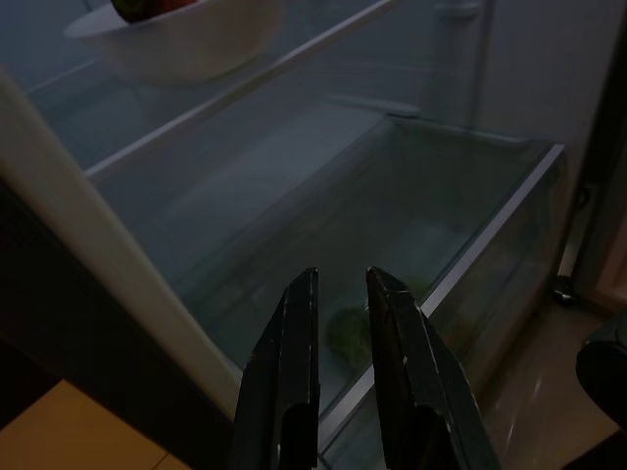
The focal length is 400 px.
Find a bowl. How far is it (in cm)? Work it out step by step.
Location: (186, 46)
Endpoints: (93, 46), (271, 39)
Span in pixels = √((271 - 93)² + (46 - 39)²) = 178 px
Physical span ≈ 11.1 cm
Distance = focal length × physical span / span in pixels = 400 × 11.1 / 178 = 24.9 cm
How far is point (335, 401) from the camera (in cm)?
32.1
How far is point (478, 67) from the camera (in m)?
0.503
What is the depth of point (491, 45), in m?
0.478
